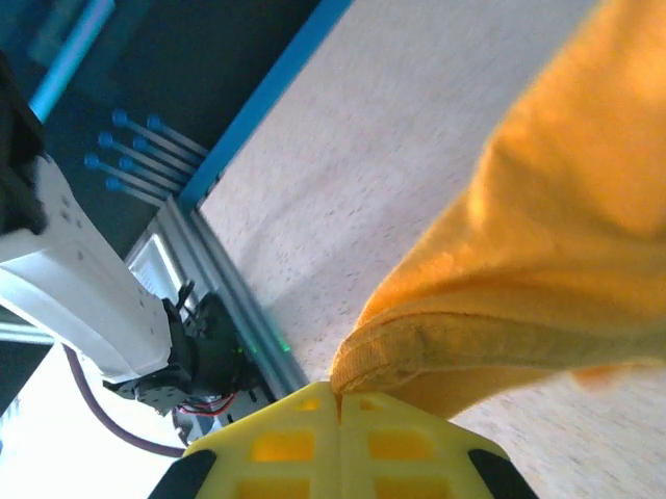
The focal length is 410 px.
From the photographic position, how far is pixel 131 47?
0.51 m

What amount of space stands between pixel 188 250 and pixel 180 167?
5.72 inches

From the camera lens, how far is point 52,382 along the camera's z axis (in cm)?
71.6

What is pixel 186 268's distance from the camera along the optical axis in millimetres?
577

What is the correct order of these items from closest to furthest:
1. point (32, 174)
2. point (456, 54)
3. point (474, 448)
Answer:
point (474, 448) → point (32, 174) → point (456, 54)

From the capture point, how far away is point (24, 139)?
19.7cm

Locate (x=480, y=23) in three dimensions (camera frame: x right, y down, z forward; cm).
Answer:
(14.8, -23.5, 41.1)

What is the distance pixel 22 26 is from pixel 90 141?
144 mm

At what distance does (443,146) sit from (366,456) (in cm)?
37.4

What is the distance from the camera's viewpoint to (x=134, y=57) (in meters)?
0.52

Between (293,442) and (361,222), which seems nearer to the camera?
(293,442)

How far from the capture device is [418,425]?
0.07 m

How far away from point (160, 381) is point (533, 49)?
0.45 meters

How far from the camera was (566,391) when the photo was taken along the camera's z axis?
11.23 inches

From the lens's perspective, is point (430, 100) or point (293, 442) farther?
point (430, 100)

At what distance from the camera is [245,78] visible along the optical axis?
1.996 feet

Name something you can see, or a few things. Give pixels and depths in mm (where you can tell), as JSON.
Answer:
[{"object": "speckled table", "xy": [416, 136], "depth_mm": 416}, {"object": "orange-yellow t-shirt", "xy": [541, 230]}]

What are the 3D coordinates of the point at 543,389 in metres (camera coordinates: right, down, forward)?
(0.152, 0.099, 0.294)
